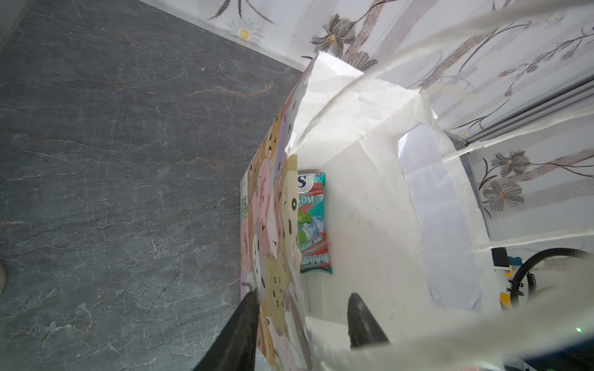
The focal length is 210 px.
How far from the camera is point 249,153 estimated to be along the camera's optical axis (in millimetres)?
381

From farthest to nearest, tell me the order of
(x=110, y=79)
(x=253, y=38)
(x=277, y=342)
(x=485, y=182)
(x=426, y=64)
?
(x=485, y=182), (x=426, y=64), (x=253, y=38), (x=110, y=79), (x=277, y=342)

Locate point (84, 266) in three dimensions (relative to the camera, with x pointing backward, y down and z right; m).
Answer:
(-0.246, 0.093, -0.261)

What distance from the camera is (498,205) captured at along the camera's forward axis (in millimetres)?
726

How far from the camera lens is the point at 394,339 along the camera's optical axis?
185 millimetres

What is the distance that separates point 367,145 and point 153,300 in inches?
12.67

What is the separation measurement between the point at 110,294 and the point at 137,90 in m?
0.276

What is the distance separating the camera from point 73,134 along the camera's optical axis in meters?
0.277

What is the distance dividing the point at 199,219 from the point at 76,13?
0.357 meters

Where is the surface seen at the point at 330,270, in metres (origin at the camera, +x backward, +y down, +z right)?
(-0.291, 0.114, 0.038)

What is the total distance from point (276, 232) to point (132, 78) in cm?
37.6

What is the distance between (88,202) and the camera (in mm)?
264

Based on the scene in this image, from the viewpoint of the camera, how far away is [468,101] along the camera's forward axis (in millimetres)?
658

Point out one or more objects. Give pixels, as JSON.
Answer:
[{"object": "bag", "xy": [370, 209]}]

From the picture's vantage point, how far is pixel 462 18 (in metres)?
0.445

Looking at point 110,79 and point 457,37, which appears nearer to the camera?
point 110,79

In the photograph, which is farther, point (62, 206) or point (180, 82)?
point (180, 82)

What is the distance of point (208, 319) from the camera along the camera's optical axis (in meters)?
0.283
